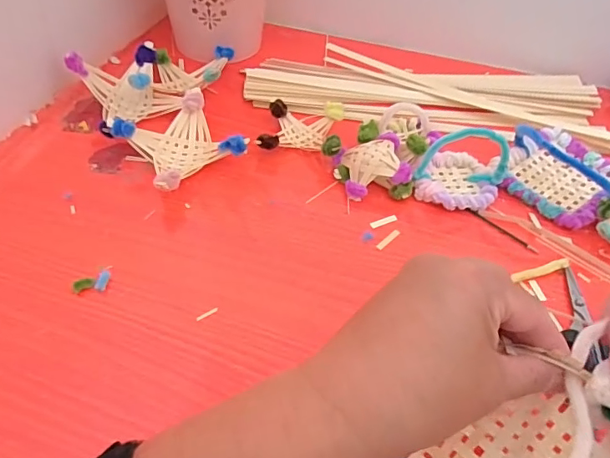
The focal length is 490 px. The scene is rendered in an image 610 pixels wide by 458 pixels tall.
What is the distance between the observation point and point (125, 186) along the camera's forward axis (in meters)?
0.394

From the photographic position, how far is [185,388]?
0.284 meters

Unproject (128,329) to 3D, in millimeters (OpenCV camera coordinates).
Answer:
(-110, 63, 307)

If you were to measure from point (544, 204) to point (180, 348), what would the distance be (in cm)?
30.4

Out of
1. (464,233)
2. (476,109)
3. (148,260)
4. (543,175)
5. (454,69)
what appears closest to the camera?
(148,260)

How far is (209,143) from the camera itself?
42.2cm

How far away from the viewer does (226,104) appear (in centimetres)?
47.4

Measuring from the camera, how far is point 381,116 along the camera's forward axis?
440mm

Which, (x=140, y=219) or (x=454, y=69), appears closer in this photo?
(x=140, y=219)

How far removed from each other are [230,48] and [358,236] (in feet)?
0.824

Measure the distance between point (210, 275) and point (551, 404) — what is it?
217 millimetres

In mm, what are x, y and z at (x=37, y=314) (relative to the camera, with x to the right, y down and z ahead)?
(-169, 54, 310)

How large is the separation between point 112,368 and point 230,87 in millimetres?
306

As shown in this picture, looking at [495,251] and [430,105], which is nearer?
[495,251]

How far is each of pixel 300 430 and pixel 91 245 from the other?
9.27 inches

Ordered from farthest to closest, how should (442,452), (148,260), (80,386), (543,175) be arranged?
(543,175), (148,260), (80,386), (442,452)

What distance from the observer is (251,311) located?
0.323 meters

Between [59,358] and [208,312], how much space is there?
0.294ft

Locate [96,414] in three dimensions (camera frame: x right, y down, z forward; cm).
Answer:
(-11.5, 10.3, 27.1)

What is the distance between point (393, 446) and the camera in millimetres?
178

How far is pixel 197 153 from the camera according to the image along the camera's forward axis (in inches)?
16.54

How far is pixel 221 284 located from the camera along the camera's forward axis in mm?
335

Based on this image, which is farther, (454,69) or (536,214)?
(454,69)
